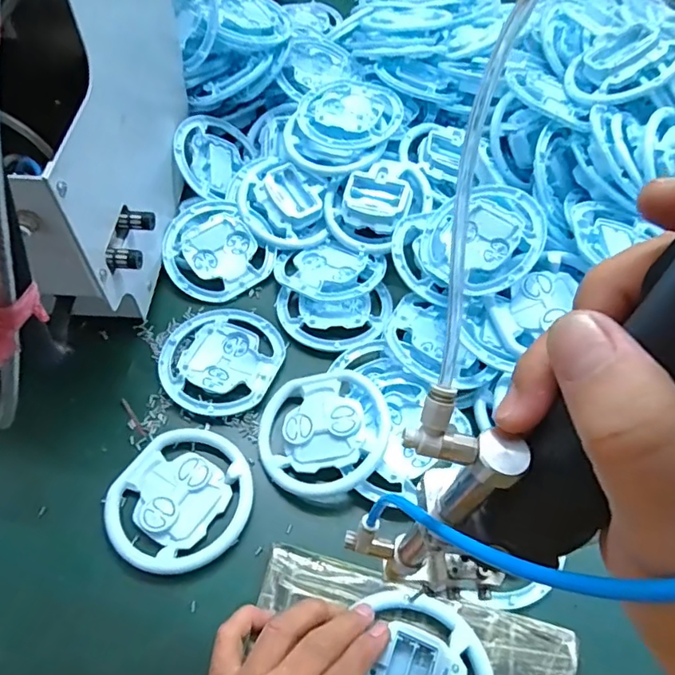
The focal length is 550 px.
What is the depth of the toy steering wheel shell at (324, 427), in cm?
42.9
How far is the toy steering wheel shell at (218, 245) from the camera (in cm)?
53.6
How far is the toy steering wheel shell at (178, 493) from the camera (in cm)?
40.6
